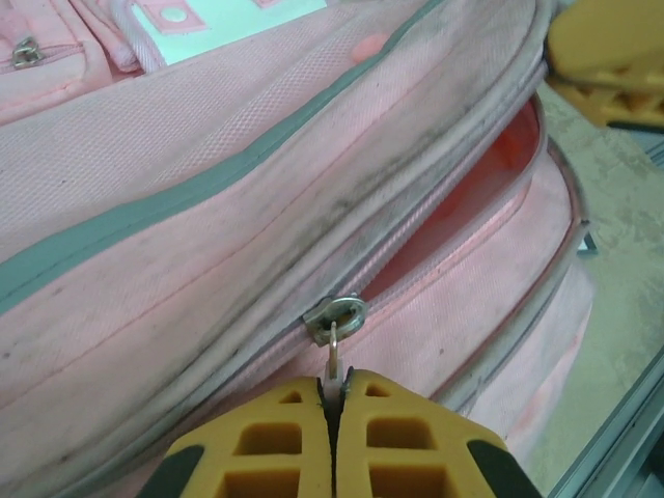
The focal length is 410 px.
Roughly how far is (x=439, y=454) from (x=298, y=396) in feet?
0.10

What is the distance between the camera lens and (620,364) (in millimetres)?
349

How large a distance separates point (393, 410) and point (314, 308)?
33 millimetres

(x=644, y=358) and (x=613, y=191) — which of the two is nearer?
(x=644, y=358)

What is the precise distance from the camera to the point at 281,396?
0.262 feet

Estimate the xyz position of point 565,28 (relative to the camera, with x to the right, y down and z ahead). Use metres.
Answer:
(0.058, -0.054, 0.099)

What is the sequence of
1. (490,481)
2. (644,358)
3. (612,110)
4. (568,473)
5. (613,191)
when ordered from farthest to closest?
1. (613,191)
2. (644,358)
3. (568,473)
4. (612,110)
5. (490,481)

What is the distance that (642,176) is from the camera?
1.648 ft

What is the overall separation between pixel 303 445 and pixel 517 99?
10.1 cm

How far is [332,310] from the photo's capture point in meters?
0.10

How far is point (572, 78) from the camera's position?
10.6 centimetres

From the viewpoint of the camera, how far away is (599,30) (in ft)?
0.31

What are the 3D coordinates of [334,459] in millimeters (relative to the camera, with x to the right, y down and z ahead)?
(1, 32, 62)

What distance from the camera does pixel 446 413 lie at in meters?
0.07

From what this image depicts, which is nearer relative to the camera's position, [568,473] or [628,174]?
[568,473]

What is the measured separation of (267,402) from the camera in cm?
7.8

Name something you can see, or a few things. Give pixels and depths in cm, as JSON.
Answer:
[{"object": "slider", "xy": [337, 311], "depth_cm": 9.7}]

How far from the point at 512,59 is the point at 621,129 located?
51 millimetres
